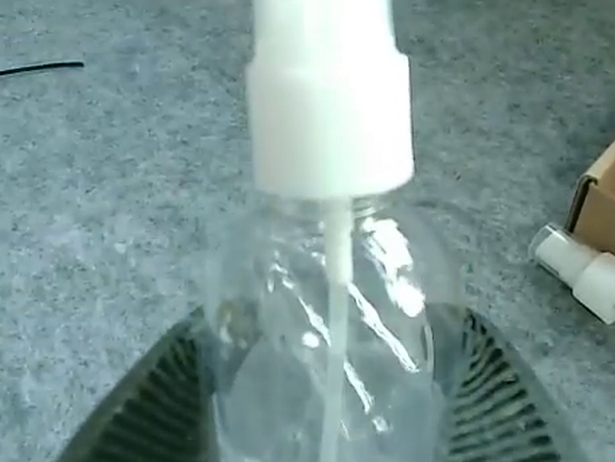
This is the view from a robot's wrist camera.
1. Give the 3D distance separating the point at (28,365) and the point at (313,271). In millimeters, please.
around 180 millimeters
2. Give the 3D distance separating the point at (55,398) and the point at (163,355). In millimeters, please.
around 154 millimeters
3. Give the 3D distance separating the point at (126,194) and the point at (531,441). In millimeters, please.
around 247 millimeters
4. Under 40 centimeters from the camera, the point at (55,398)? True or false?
true
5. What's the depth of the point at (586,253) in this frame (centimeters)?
around 22.7 centimeters
